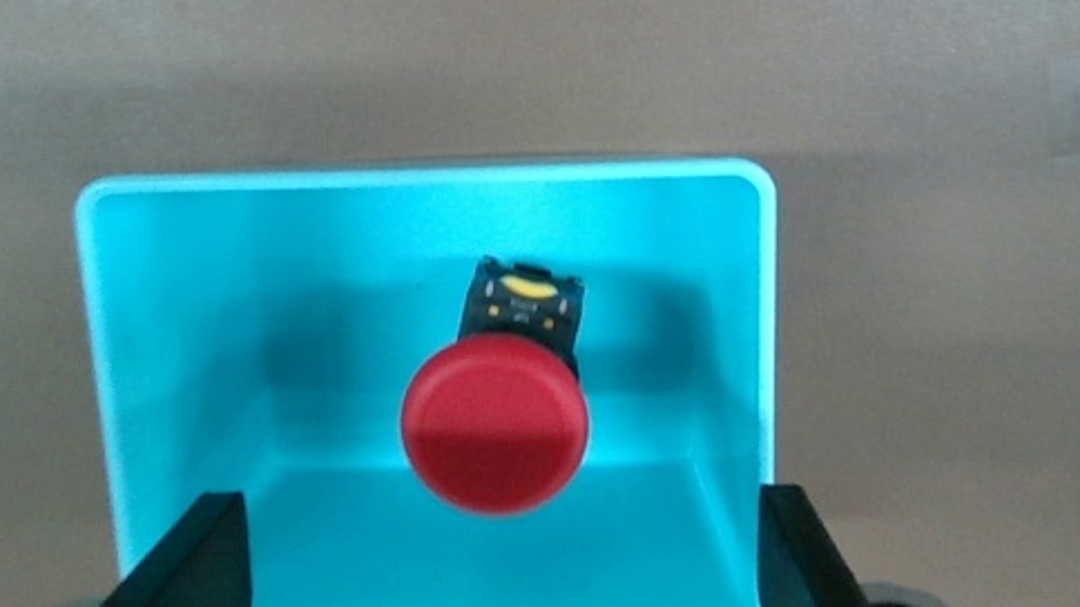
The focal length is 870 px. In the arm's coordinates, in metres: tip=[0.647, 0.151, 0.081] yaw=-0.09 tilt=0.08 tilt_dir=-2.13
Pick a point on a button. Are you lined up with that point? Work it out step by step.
Button: pixel (492, 425)
Where the gripper would land: (514, 477)
Offset right in the image ≈ -0.004 m
Offset up in the image ≈ 0.012 m
Image right, in the arm's axes = (cos(yaw), sin(yaw)) = (cos(-0.09), sin(-0.09)) = (0.996, -0.090)
Image up, in the arm's axes = (-sin(yaw), cos(yaw)) = (0.090, 0.996)
Move = offset right * image right + offset up * image up = -0.004 * (0.996, -0.090) + 0.012 * (0.090, 0.996) = (-0.003, 0.012) m
Target = tip + move = (0.647, 0.151) + (-0.003, 0.012) = (0.644, 0.163) m
Length of the move = sqrt((-0.003)^2 + 0.012^2) = 0.012 m
Lined up (within 0.02 m)? 0.012 < 0.02, so yes
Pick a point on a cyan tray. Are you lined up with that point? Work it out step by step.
Cyan tray: pixel (177, 306)
Where the gripper would land: (514, 477)
Offset right in the image ≈ -0.081 m
Offset up in the image ≈ 0.029 m
Image right, in the arm's axes = (cos(yaw), sin(yaw)) = (cos(-0.09), sin(-0.09)) = (0.996, -0.090)
Image up, in the arm's axes = (-sin(yaw), cos(yaw)) = (0.090, 0.996)
Move = offset right * image right + offset up * image up = -0.081 * (0.996, -0.090) + 0.029 * (0.090, 0.996) = (-0.078, 0.036) m
Target = tip + move = (0.647, 0.151) + (-0.078, 0.036) = (0.569, 0.187) m
Length of the move = sqrt((-0.078)^2 + 0.036^2) = 0.086 m
Lined up (within 0.02 m)? 0.086 >= 0.02, so no
